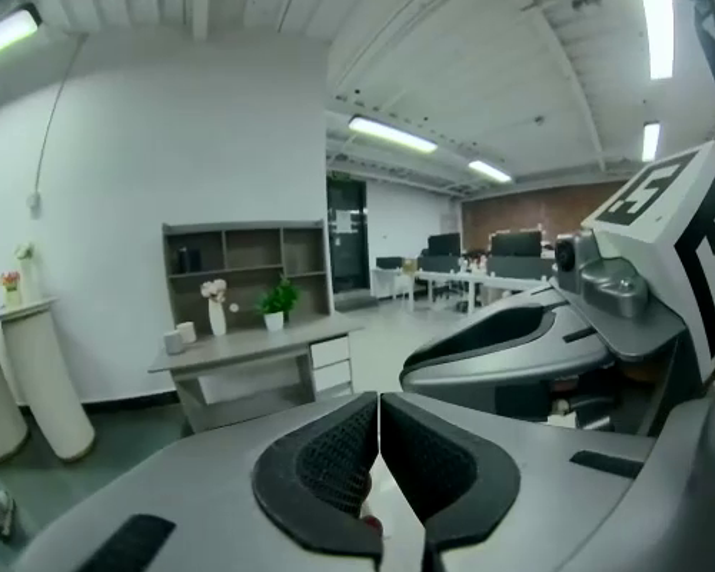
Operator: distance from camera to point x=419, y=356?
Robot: 0.138 m
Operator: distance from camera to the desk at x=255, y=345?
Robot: 0.926 m
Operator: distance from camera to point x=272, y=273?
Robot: 1.283 m
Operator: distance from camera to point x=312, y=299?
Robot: 1.399 m
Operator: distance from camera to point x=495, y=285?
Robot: 2.288 m
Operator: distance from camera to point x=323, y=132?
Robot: 1.318 m
